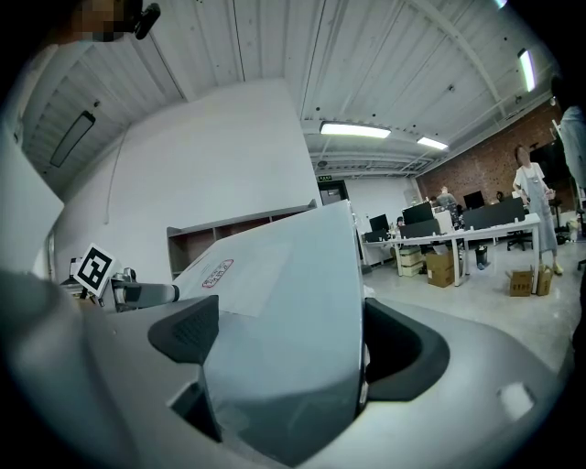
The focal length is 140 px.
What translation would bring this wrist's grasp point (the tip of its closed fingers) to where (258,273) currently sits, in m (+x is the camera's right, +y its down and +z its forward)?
(-0.022, -0.018, 0.007)

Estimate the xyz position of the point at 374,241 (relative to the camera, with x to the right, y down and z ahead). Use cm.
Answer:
(198.4, 22.5, 308.8)

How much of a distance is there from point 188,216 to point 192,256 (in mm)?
266

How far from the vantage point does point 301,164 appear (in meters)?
0.896

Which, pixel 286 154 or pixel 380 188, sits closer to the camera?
pixel 286 154

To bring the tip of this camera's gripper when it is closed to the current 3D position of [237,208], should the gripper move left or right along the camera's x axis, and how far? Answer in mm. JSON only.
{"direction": "left", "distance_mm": 334}

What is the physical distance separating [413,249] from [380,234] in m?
0.794

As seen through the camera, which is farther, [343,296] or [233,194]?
[233,194]

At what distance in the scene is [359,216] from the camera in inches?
146.70

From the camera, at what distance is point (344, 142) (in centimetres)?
238.7

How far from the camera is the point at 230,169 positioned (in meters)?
0.839

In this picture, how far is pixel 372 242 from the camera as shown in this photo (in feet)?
10.316

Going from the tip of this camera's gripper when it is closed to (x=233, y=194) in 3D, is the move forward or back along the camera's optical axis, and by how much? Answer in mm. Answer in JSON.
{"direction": "forward", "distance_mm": 714}

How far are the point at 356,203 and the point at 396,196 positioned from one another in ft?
5.340

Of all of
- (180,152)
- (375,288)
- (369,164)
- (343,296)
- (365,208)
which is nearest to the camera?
(343,296)

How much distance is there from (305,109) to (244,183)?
5.410 ft

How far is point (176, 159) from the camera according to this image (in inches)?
31.66

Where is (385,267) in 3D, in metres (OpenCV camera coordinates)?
(2.464, 0.924, 3.197)

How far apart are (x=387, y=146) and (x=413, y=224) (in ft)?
6.571

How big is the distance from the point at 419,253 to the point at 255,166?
3.207 meters

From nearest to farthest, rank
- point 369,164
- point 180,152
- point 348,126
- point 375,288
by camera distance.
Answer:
point 180,152 < point 348,126 < point 375,288 < point 369,164

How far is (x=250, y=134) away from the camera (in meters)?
0.889

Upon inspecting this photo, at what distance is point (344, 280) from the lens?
8.1 centimetres

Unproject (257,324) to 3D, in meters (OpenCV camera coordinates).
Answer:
(-0.022, 0.059, 0.077)

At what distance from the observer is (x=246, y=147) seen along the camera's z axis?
871 millimetres

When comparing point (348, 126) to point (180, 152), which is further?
point (348, 126)

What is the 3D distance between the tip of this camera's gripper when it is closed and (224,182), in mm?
922
